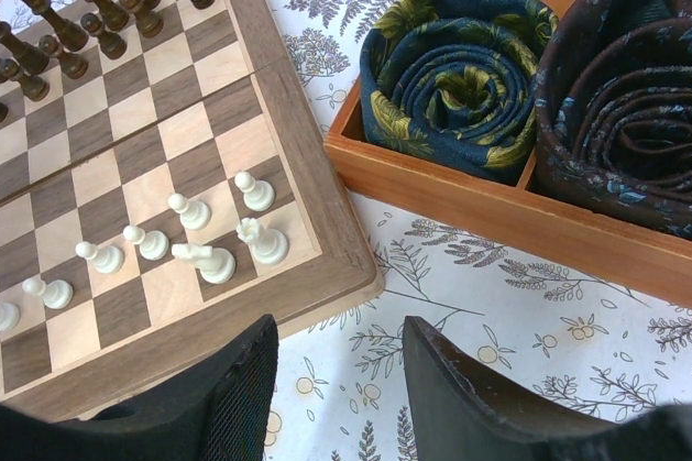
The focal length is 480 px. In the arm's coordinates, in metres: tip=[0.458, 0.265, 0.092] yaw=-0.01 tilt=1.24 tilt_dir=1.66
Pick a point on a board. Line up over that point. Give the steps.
Board: at (145, 318)
Where the gripper would land: (389, 367)
Offset right in the image ≈ -0.120 m
Offset up in the image ≈ 0.026 m
Image right, in the arm's axes = (cos(yaw), sin(yaw)) = (cos(-0.01), sin(-0.01)) = (1.000, -0.010)
Image up, in the arm's axes = (-sin(yaw), cos(yaw)) = (0.010, 1.000)
Move = offset right × image right + offset up × image up = -0.120 × (1.000, -0.010) + 0.026 × (0.010, 1.000) = (-0.120, 0.027) m
Target = tip + move = (0.458, 0.265) + (-0.120, 0.027) = (0.338, 0.292) m
Length of the move = √((-0.120)² + 0.027²) = 0.123 m
Already lined up (within 0.02 m)? 0.123 ≥ 0.02, so no
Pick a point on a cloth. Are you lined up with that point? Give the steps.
Cloth: at (450, 50)
Where the gripper would land: (389, 367)
Offset right in the image ≈ 0.042 m
Offset up in the image ≈ 0.139 m
Image right, in the arm's axes = (cos(yaw), sin(yaw)) = (cos(-0.01), sin(-0.01)) = (1.000, -0.010)
Image up, in the arm's axes = (-sin(yaw), cos(yaw)) = (0.010, 1.000)
Move = offset right × image right + offset up × image up = 0.042 × (1.000, -0.010) + 0.139 × (0.010, 1.000) = (0.043, 0.139) m
Target = tip + move = (0.458, 0.265) + (0.043, 0.139) = (0.501, 0.404) m
Length of the move = √(0.043² + 0.139²) = 0.145 m
Lined up (within 0.02 m)? 0.145 ≥ 0.02, so no
